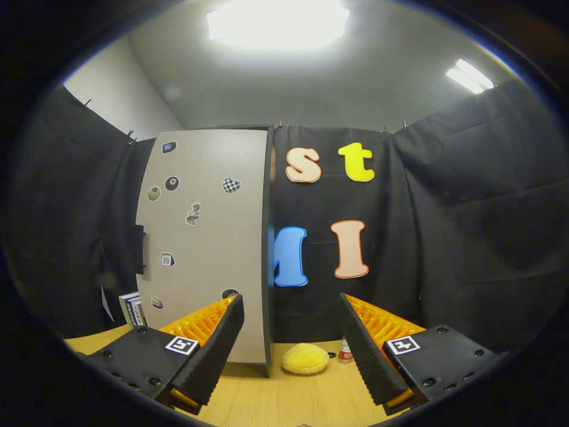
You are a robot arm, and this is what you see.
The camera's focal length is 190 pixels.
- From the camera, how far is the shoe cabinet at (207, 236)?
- 0.426 m.
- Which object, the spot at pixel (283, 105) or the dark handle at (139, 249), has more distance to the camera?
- The spot at pixel (283, 105).
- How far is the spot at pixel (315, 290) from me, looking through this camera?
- 0.833 m.
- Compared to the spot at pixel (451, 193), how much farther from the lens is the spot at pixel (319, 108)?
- 1.403 m.
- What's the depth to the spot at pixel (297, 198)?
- 0.922 m.
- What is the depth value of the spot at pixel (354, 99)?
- 1.866 m.
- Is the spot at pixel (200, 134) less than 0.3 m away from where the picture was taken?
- No.
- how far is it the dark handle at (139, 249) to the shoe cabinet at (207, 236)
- 0.208 m.
